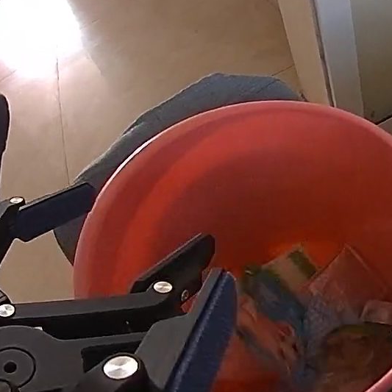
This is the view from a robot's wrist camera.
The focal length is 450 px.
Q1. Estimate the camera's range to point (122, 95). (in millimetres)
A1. 1289 millimetres.

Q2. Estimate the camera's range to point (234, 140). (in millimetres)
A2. 317 millimetres.

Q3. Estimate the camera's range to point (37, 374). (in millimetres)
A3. 122 millimetres.

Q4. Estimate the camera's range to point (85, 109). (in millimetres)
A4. 1326 millimetres.

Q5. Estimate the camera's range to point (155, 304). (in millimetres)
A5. 156 millimetres.

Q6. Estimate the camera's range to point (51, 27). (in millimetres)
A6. 1807 millimetres.

